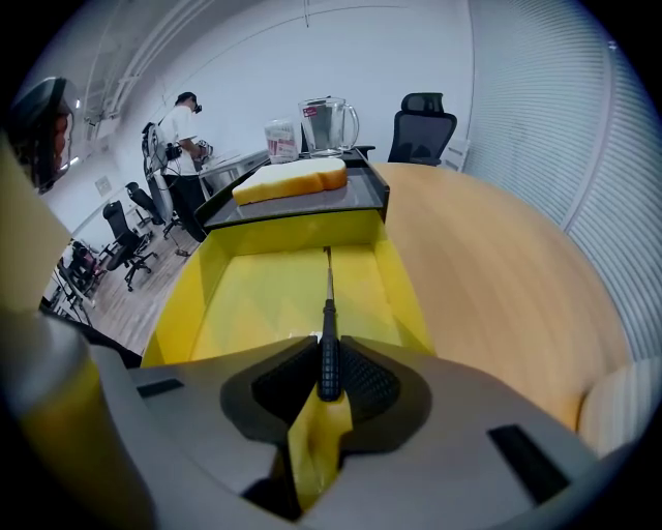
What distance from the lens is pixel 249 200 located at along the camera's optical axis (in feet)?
0.543

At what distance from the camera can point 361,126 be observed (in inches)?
47.21

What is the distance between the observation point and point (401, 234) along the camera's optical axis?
0.689ft

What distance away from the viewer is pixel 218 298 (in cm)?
14.8

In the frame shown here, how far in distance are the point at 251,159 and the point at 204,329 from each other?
1.802m

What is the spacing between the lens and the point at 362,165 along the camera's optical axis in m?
0.229

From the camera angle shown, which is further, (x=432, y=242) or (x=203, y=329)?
(x=432, y=242)

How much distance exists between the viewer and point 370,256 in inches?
6.81

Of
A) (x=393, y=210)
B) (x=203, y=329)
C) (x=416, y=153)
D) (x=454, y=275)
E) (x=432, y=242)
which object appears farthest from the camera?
(x=416, y=153)

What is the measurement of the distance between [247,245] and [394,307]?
175 millimetres

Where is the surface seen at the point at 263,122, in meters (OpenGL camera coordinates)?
(-0.779, 1.562, -1.331)

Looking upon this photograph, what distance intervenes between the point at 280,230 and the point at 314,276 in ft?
0.207

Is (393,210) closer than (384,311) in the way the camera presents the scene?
No

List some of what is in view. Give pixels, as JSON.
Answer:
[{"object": "thin screwdriver", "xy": [328, 351]}]

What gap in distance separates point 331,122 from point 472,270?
298 mm

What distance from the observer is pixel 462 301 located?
0.429ft

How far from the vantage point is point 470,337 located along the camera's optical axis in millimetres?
105

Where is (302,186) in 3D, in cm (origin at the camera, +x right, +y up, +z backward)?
(-3.3, 8.2, -16.2)
